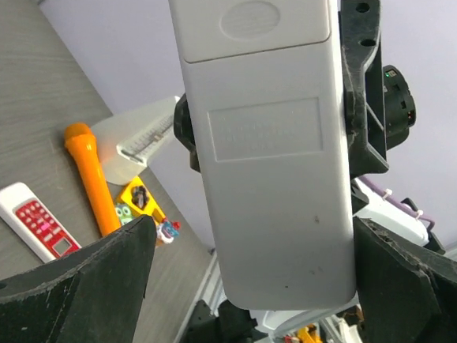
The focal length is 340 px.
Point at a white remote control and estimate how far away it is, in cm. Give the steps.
Location: (15, 203)
Endpoints: (19, 236), (48, 210)
Size in pixels = √((48 − 19)² + (236 − 210)²) = 39 px
True size ≈ 5.0 cm
Depth = focal length × true size / size in pixels = 340 × 5.0 / 39 = 43.6 cm
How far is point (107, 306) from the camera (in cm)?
9.9
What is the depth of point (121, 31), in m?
0.77
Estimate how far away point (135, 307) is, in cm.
12.2
